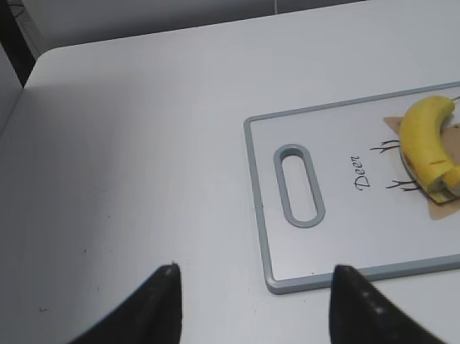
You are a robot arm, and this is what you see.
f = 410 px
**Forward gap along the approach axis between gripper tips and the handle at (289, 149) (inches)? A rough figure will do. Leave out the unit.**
13

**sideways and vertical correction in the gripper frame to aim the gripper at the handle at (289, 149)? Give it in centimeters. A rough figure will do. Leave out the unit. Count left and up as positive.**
[-4, -5]

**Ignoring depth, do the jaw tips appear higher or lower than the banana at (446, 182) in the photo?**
Lower

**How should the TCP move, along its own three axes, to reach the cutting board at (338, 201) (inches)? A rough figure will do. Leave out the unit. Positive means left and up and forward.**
[-3, -3, 11]

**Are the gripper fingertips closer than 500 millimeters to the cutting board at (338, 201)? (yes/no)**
Yes

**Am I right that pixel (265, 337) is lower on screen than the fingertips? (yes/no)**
Yes

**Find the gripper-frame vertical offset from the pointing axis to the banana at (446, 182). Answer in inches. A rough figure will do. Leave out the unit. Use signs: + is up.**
-2

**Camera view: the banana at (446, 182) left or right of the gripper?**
right

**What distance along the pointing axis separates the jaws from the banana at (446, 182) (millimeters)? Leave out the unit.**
247

